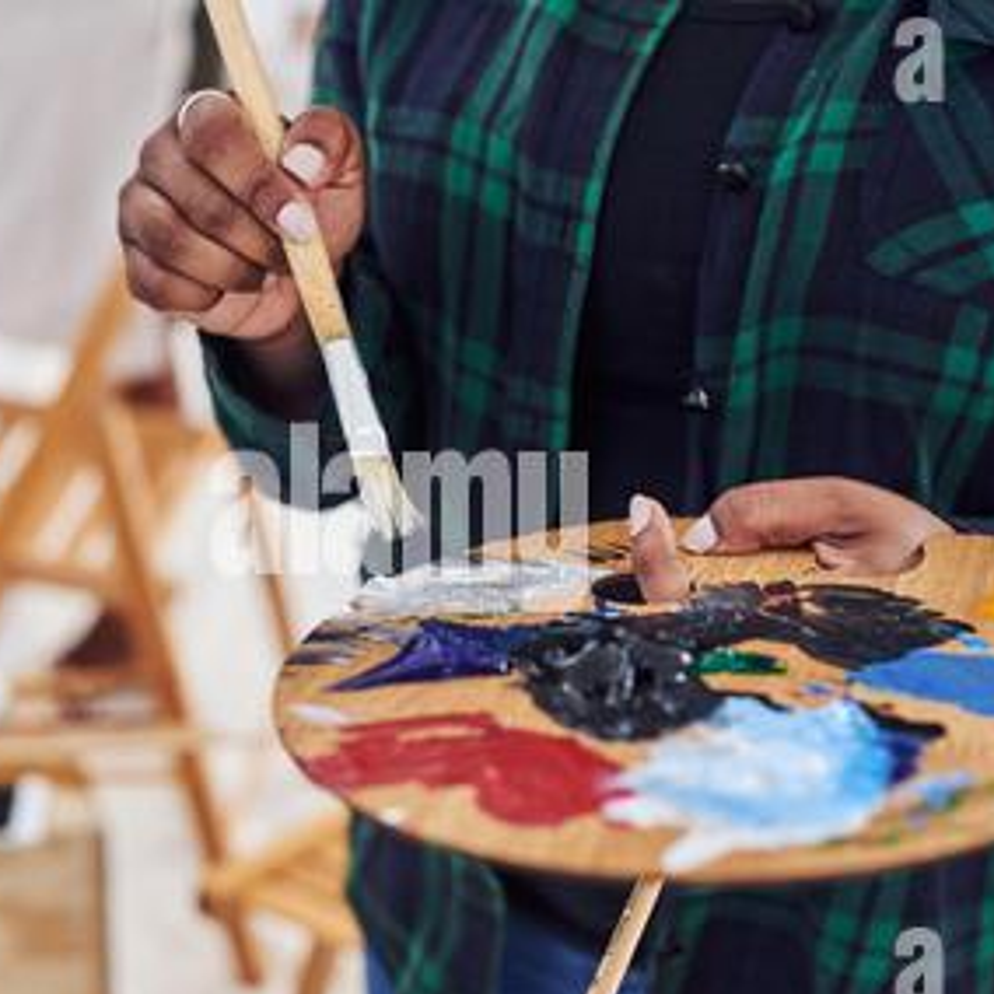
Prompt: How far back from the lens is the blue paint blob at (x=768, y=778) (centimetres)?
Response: 130

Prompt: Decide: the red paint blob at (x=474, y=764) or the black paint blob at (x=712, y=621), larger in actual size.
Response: black paint blob

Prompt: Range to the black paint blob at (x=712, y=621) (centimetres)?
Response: 143

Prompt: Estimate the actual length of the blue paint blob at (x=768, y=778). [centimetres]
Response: 13

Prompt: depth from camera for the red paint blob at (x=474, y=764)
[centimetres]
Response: 131

